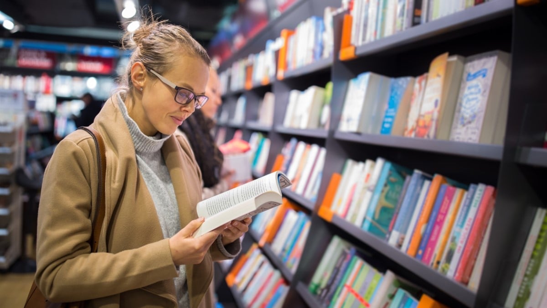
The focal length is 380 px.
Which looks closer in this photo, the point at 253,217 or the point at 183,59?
the point at 183,59

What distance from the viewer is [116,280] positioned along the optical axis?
0.95m

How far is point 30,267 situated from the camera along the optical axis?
4059mm

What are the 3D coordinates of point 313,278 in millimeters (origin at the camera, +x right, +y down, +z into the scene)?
(207, 640, 1975)

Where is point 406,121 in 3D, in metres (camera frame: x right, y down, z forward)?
(0.56, -0.14, 1.62)

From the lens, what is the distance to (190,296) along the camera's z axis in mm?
1166

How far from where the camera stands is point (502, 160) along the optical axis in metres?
1.00

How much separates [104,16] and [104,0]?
1.25 ft

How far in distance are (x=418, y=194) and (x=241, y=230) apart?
2.26ft

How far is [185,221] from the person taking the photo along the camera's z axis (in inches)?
45.4

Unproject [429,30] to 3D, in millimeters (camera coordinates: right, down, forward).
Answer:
(525, -414, 1293)

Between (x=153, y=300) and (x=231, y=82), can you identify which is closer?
(x=153, y=300)

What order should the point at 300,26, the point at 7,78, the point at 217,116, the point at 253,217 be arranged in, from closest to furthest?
the point at 300,26 < the point at 253,217 < the point at 217,116 < the point at 7,78

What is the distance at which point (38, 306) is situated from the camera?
1029 mm

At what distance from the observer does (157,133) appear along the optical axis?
118 centimetres

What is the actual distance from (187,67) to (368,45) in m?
0.92

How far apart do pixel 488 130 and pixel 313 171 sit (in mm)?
1178

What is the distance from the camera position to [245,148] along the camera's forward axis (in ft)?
8.52

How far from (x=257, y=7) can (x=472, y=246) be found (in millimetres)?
3884

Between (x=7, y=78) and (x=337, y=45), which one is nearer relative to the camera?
(x=337, y=45)

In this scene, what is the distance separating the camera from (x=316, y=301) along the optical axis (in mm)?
1833

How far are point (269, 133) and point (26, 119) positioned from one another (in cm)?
331

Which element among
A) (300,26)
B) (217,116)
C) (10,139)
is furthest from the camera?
(217,116)
